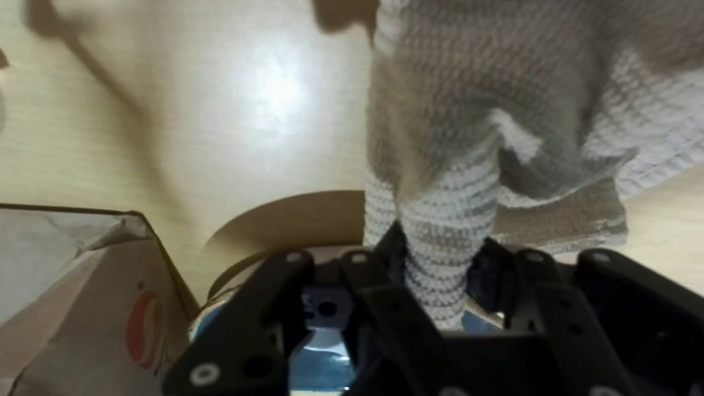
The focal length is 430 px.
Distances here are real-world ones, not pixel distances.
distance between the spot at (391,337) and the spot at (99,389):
168 mm
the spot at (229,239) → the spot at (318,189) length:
65 mm
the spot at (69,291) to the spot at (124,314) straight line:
30 mm
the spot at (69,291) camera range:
190 mm
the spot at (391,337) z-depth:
87 mm
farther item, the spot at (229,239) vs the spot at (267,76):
the spot at (229,239)
